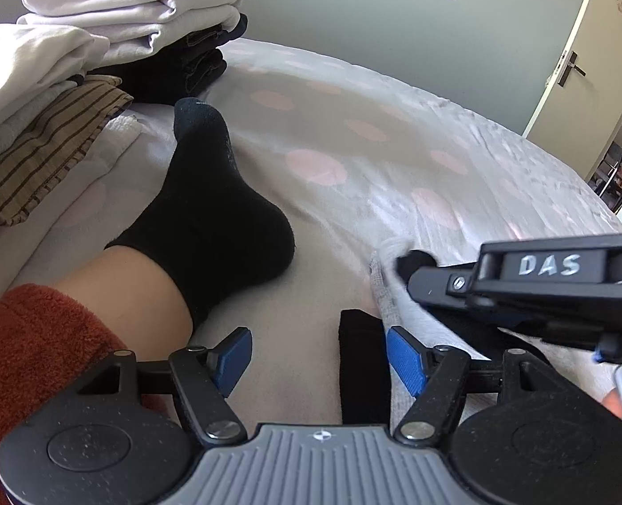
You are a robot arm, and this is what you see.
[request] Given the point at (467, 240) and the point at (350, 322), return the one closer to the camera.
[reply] the point at (350, 322)
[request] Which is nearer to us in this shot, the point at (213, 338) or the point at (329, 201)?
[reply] the point at (213, 338)
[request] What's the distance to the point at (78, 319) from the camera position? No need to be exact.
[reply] 100 millimetres
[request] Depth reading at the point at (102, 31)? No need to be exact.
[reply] 251 millimetres
